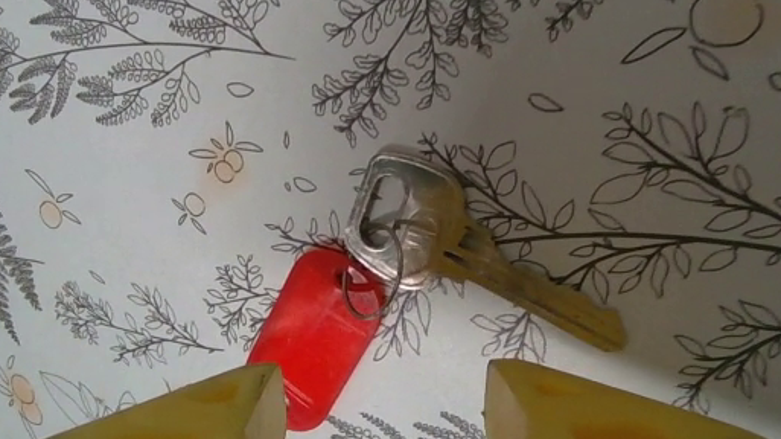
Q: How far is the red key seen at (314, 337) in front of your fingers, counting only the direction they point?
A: That'd be 0.026m.
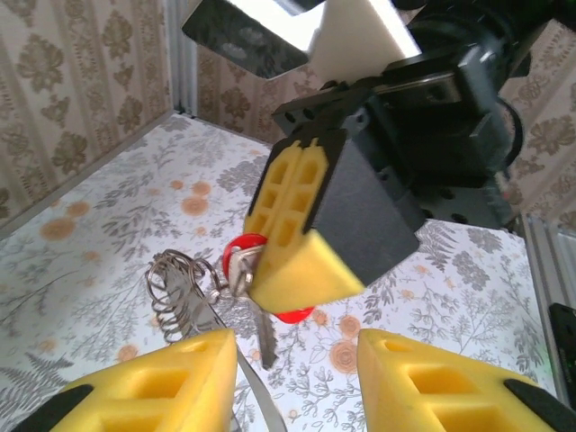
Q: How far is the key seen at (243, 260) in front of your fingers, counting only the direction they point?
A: That'd be 0.041m.
